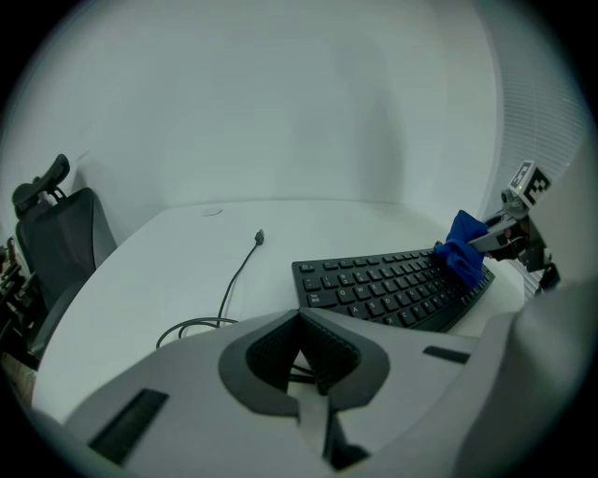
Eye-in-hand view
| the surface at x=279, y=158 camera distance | 38.3cm |
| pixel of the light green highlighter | No light green highlighter in view |
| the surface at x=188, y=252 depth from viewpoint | 19.6cm |
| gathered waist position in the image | Not in frame |
